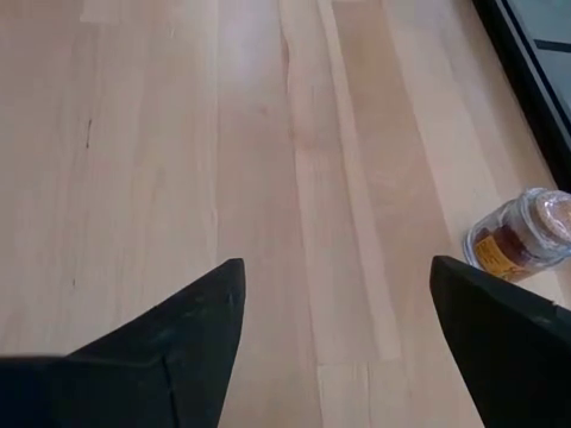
depth at the jar = 7.7 inches
L/R of the jar w.r.t. gripper = right
